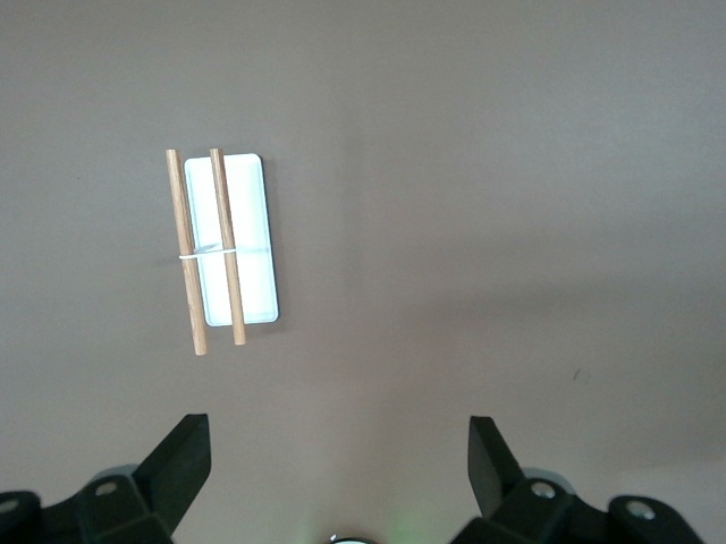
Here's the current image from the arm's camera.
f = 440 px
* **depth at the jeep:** Not visible
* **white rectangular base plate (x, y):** [252, 243]
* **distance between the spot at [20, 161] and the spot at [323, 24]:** 0.467 metres
